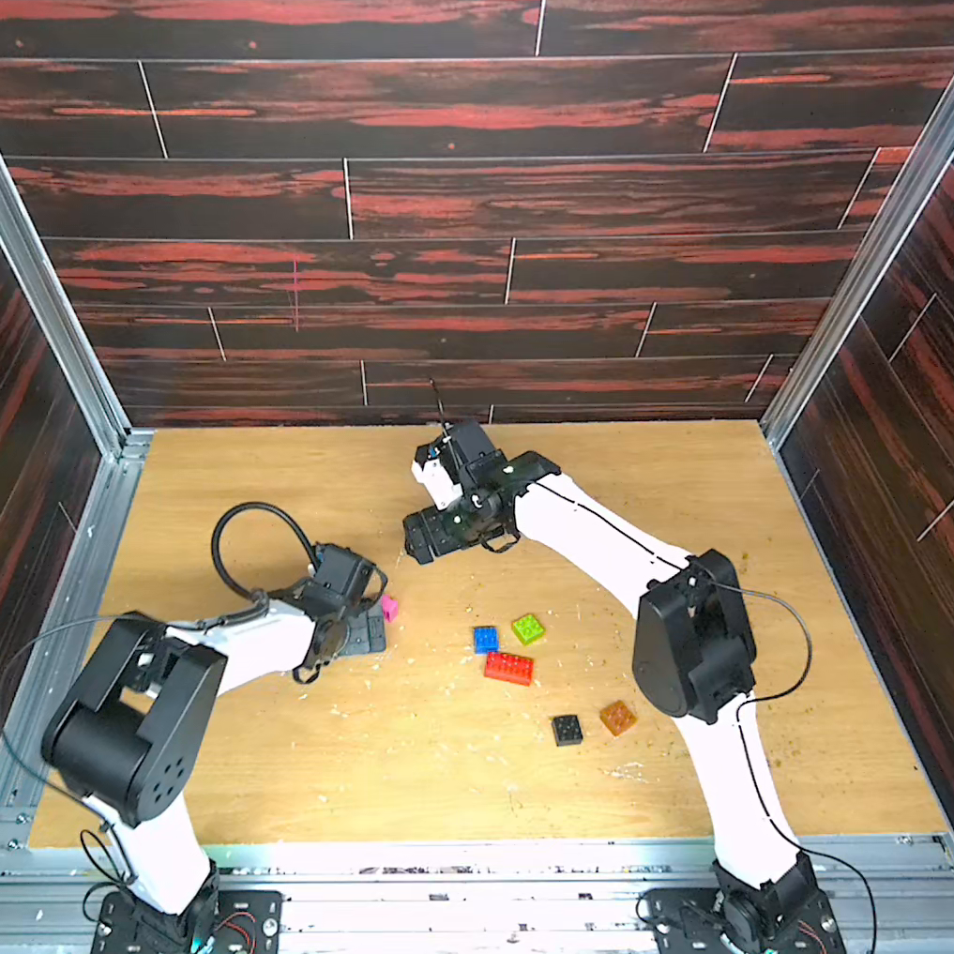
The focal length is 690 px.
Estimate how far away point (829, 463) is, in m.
1.09
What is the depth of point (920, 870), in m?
0.83
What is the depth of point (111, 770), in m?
0.47
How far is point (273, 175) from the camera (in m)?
0.88
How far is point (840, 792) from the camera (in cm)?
85.1
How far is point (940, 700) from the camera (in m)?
0.88
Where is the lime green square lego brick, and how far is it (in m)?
(526, 628), 0.969 m
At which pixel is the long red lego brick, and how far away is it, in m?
(506, 667), 0.933 m
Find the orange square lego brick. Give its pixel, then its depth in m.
(615, 717), 0.890 m
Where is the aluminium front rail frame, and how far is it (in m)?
(366, 921), 0.766 m
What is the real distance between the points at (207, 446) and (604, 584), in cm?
82.1
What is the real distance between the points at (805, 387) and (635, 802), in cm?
74.2
